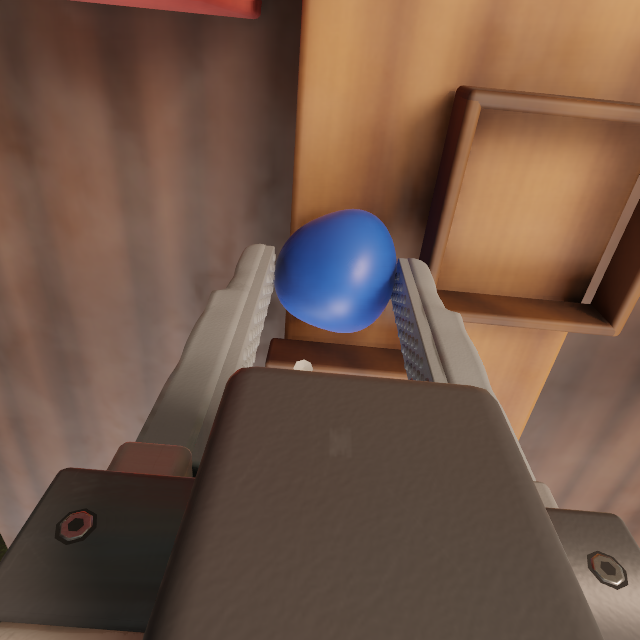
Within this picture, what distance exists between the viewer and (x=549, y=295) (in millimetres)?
192

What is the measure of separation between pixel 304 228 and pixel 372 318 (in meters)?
0.041

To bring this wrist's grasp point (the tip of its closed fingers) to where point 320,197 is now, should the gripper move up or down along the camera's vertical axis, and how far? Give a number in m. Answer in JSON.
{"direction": "up", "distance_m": 0.030}

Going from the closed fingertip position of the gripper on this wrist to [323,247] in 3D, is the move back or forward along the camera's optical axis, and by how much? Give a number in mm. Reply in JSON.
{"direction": "back", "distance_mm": 19}

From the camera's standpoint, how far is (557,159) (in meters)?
0.163

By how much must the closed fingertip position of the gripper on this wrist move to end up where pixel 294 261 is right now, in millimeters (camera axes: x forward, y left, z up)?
(-14, 14, 2)

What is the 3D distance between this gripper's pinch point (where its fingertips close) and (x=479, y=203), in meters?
0.063

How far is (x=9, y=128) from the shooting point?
213 mm

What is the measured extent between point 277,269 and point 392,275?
0.136 ft

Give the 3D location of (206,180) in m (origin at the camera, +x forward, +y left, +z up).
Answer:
(0.222, 0.057, 0.070)

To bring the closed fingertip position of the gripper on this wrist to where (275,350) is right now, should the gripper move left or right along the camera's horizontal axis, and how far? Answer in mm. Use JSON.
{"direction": "left", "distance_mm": 25}

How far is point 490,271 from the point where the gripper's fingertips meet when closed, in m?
0.070

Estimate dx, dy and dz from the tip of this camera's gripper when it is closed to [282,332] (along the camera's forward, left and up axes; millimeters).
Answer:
(100, 28, -26)

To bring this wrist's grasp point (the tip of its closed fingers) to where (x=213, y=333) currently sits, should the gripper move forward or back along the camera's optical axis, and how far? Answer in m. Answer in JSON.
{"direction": "back", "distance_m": 0.057}

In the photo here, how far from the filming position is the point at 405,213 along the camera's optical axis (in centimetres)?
17.6

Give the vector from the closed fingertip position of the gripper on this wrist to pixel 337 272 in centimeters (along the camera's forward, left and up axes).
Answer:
(-2.3, 0.0, -0.3)

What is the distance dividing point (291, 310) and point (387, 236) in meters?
0.043

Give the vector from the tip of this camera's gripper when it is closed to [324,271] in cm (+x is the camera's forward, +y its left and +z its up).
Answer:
(-2.1, 0.4, -0.2)

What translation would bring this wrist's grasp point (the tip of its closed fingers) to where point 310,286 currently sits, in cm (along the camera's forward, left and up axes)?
(-1.8, 0.9, -0.7)

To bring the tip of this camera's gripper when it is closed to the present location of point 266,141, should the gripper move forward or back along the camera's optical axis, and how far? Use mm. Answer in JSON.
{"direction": "forward", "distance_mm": 44}
